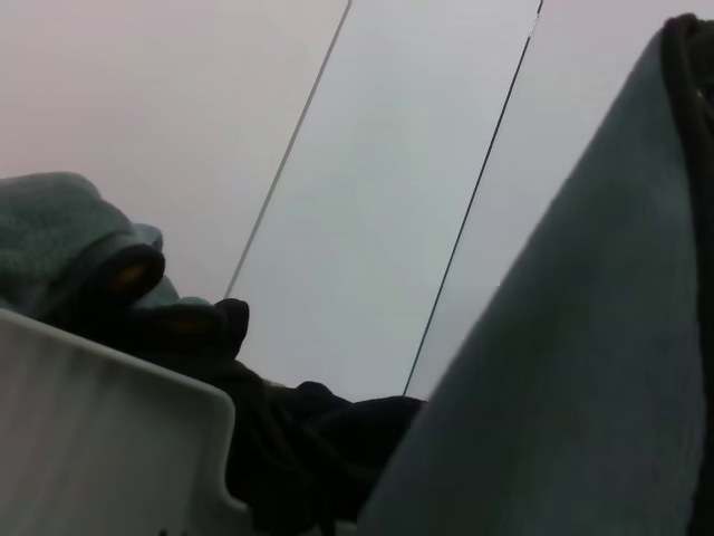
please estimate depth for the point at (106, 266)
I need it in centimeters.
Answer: Around 27.8 cm.
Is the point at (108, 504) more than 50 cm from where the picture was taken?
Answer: No.
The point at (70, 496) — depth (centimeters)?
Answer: Around 22.6 cm.
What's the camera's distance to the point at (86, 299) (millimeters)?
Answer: Around 270 mm.
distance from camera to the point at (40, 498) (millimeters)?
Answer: Around 221 mm.
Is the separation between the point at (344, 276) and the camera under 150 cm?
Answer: Yes.
